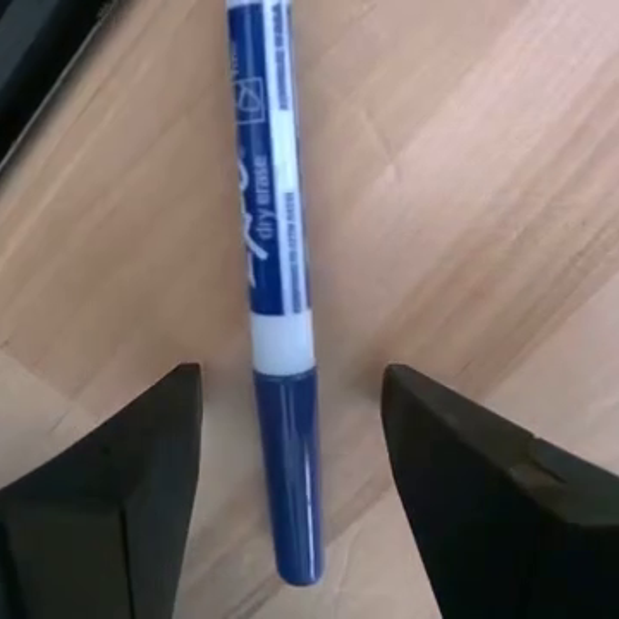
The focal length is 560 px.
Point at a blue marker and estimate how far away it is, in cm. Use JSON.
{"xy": [262, 59], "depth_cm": 8.8}
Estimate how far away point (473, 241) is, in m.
0.10
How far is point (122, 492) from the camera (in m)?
0.06
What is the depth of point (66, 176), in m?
0.10
